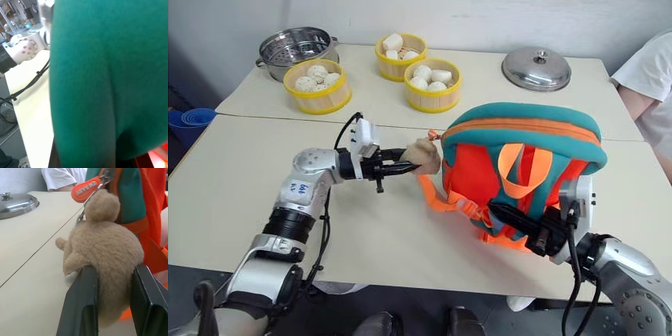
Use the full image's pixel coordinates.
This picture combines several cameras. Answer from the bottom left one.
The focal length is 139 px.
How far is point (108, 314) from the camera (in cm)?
7.6
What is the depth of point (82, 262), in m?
0.085
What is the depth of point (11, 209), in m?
0.514
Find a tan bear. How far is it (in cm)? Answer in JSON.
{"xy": [102, 252], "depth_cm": 8.0}
